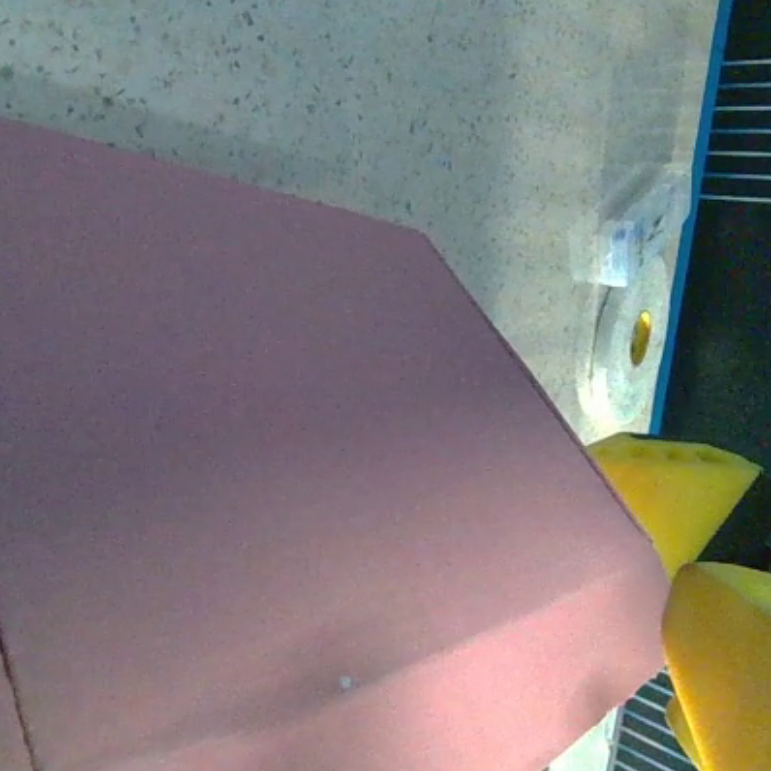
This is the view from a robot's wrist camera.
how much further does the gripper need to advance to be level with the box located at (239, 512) 2.7 centimetres
